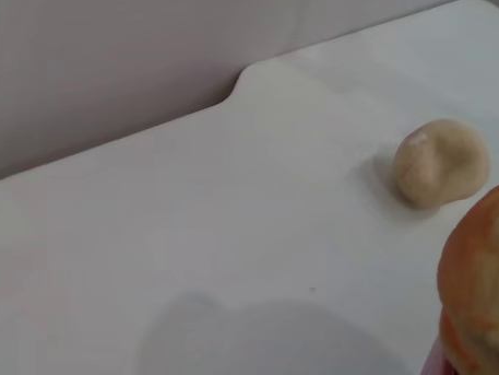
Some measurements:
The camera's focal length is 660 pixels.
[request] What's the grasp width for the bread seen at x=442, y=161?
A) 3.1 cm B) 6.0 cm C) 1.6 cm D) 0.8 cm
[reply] B
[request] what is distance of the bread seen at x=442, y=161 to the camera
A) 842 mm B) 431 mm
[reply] B
